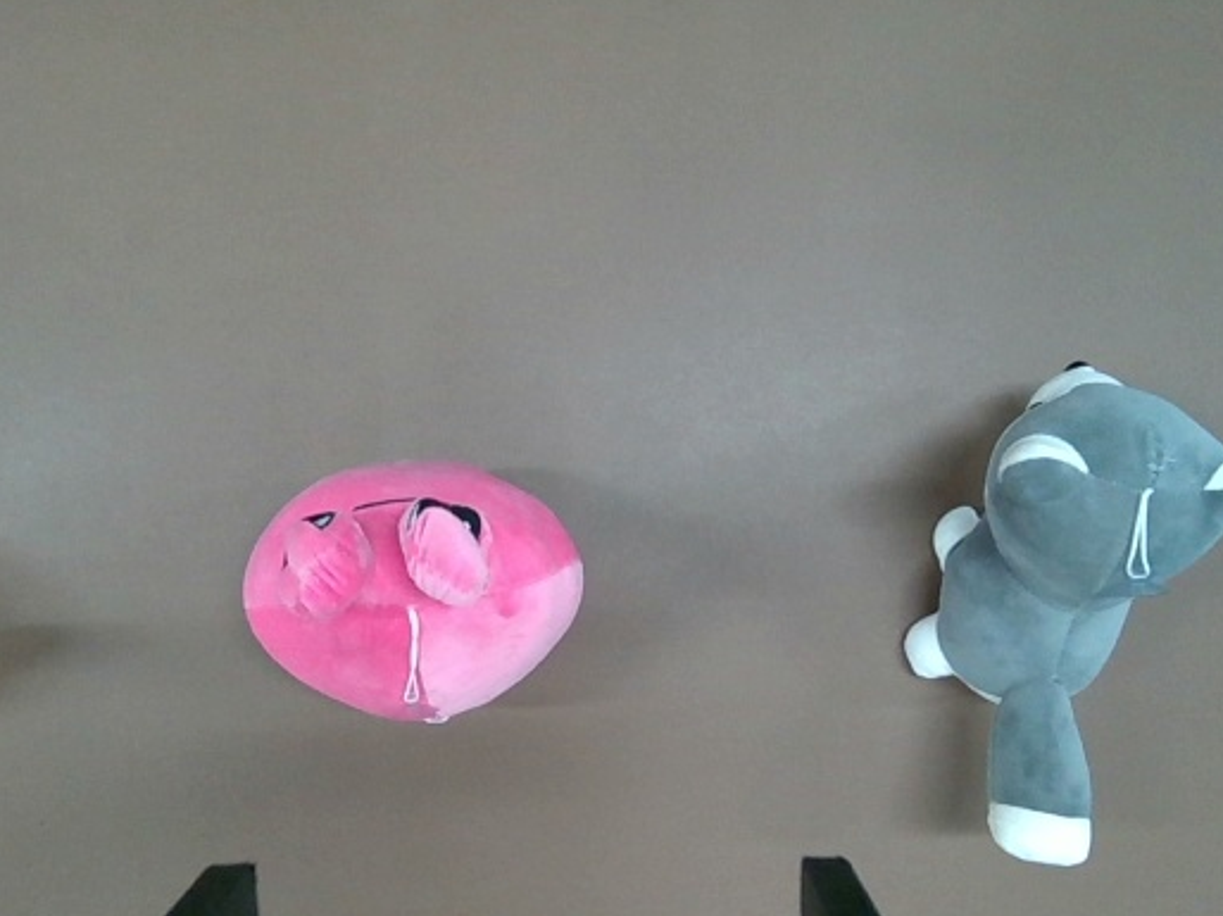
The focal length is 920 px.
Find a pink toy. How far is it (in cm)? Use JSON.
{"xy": [408, 586], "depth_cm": 45.5}
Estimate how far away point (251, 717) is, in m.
0.616
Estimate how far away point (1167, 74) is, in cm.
57.9
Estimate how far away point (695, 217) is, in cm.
59.0
